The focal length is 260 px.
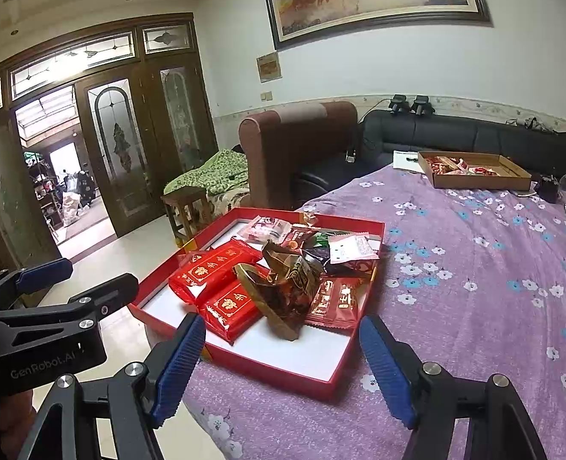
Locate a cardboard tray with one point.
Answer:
(474, 173)

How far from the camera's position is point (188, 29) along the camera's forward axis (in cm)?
256.3

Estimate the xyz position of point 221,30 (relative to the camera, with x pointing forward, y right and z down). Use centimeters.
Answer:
(242.0, -72.3, -241.8)

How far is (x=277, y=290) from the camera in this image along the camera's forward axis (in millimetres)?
226

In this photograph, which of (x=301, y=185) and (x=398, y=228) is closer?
(x=398, y=228)

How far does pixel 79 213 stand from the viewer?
3298mm

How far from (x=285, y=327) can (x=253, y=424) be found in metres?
0.09

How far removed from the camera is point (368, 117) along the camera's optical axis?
5.485ft

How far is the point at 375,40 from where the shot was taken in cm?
149.0

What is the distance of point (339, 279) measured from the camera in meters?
0.27

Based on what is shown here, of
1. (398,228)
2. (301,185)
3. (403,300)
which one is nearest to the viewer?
(403,300)

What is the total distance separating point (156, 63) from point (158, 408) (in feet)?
11.51

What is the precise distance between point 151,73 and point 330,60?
82.53 inches

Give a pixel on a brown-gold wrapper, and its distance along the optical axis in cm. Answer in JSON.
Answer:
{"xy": [283, 294], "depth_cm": 22.7}

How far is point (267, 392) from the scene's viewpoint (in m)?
0.18

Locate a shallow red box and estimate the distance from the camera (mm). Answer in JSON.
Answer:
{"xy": [274, 369], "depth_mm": 177}

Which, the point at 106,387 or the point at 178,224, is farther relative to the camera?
the point at 178,224

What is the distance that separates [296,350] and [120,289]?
0.519ft

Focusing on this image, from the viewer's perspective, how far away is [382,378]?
0.08m

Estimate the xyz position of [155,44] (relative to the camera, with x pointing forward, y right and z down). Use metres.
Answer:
(2.363, -1.554, -2.326)
